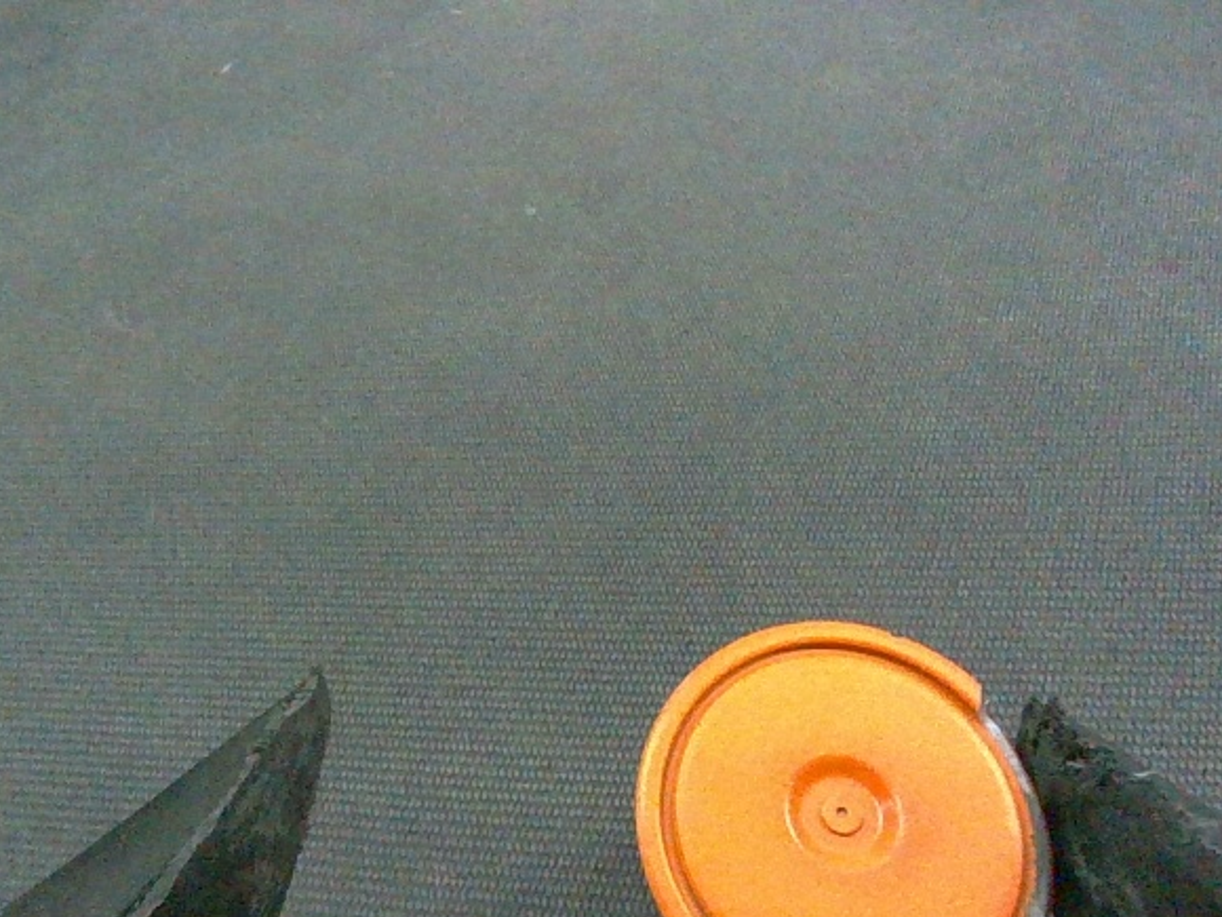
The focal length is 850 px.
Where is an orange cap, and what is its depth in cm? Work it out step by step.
Pixel: (837, 848)
Edges: (637, 816), (1031, 816)
Size in pixels = 1031 - 637 = 394 px
True size ≈ 4.1 cm
Distance from the camera = focal length · true size / size in pixels = 850 · 4.1 / 394 = 8.8 cm
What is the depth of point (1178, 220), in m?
0.247
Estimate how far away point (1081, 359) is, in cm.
22.1
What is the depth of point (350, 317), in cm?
26.6
